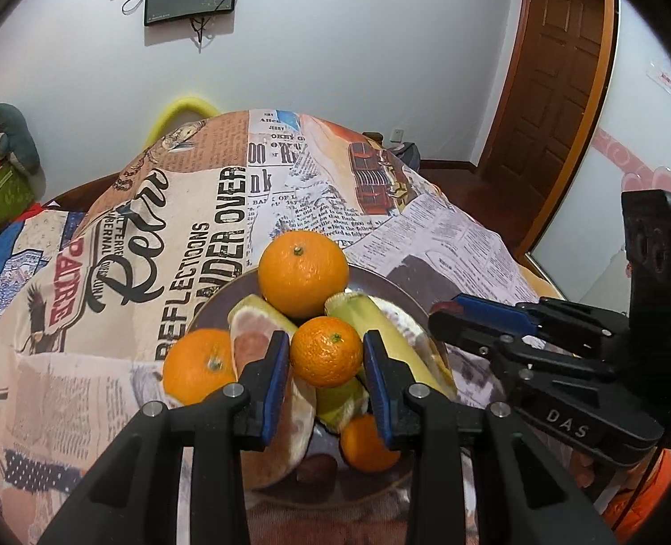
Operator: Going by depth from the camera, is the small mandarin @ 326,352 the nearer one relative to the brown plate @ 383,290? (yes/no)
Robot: yes
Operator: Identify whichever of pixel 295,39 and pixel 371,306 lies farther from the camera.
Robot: pixel 295,39
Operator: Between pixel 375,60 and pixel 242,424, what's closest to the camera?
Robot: pixel 242,424
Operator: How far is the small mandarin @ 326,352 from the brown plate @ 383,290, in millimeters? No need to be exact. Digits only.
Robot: 131
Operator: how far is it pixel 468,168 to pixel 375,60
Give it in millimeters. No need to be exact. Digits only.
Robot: 1349
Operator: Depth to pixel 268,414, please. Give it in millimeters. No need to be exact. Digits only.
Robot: 73
